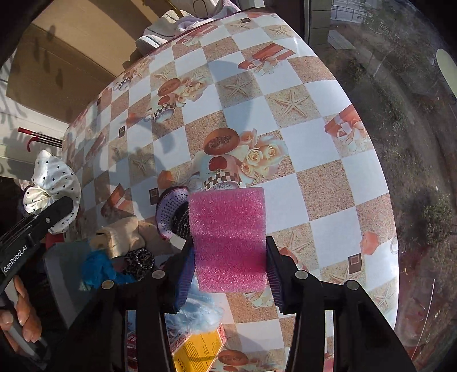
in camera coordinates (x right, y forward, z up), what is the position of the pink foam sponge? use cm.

[-0.2, 10.5, -1.7]

